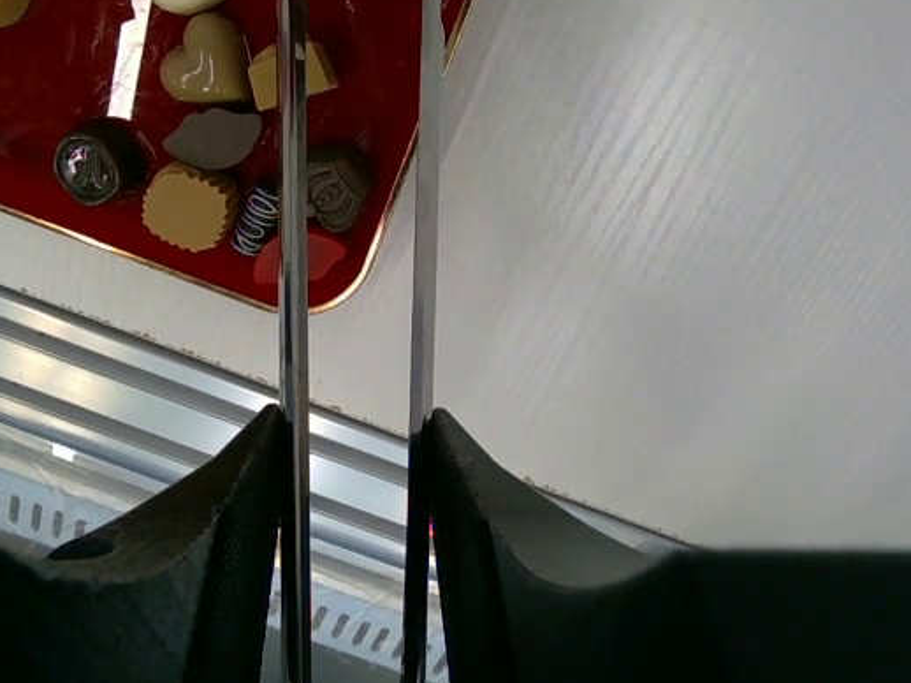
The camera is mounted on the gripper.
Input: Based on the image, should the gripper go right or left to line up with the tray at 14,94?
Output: left
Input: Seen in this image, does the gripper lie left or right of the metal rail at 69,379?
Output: right
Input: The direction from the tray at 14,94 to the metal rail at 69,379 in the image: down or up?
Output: down
